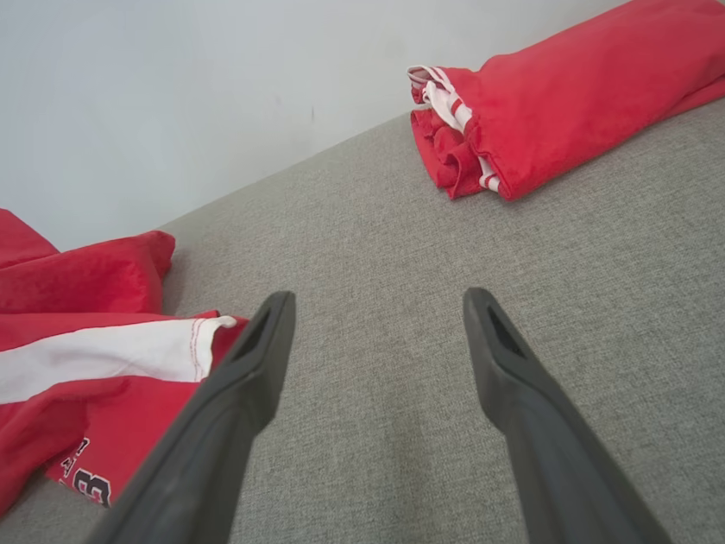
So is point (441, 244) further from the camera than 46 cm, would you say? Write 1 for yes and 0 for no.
0

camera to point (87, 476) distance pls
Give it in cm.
20.7 cm

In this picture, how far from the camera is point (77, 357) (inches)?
9.2 in

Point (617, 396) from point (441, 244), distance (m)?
0.109 m

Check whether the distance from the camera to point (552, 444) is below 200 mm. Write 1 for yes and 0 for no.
1

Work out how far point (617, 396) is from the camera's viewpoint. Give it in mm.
138 mm

